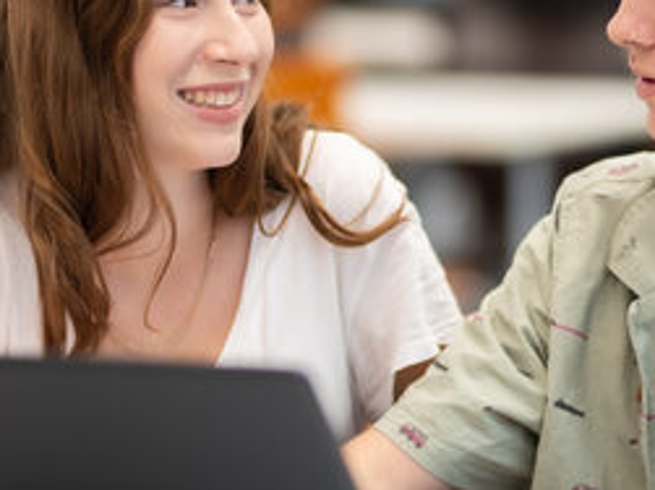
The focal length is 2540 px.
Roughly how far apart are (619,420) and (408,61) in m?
5.86

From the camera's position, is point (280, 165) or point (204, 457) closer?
point (204, 457)

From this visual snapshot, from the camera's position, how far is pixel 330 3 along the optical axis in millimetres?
9903

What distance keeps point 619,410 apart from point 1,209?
1.95 feet

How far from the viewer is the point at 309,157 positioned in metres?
2.29

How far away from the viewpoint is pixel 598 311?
1965 mm

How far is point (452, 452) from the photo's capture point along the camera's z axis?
1940 mm

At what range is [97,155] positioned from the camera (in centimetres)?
217

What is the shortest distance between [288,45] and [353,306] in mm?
4399

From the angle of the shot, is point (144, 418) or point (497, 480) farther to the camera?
point (497, 480)

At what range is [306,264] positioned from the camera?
7.46ft

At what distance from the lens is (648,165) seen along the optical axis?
6.71ft

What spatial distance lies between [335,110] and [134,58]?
309 centimetres

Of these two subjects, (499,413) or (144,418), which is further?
(499,413)

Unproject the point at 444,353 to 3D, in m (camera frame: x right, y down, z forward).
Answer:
(0.09, 0.09, 2.02)

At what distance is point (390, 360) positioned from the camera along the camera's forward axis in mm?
2270

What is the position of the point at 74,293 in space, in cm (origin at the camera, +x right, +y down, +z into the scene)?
(-22, 4, 218)

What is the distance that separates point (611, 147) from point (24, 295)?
330cm

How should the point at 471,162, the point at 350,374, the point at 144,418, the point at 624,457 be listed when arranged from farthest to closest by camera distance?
the point at 471,162 → the point at 350,374 → the point at 624,457 → the point at 144,418

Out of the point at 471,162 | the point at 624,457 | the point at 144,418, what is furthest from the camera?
the point at 471,162

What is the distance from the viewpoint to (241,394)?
1312mm

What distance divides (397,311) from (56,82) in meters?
0.37

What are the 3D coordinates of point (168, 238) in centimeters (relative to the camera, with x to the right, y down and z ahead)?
(-14, -1, 226)
